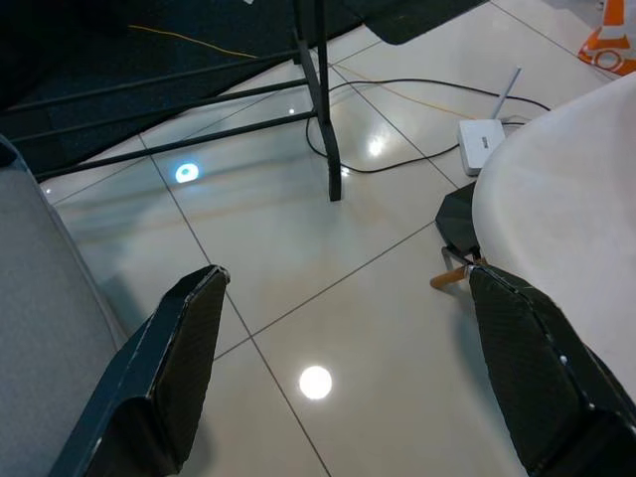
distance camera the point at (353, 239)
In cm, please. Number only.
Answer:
96.3
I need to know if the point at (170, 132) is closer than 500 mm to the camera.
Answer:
no
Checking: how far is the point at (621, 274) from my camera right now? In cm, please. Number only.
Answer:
45.6
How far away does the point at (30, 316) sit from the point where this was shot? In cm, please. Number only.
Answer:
47.9
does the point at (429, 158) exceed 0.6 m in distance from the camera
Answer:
yes
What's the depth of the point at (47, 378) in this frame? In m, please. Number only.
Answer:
0.439
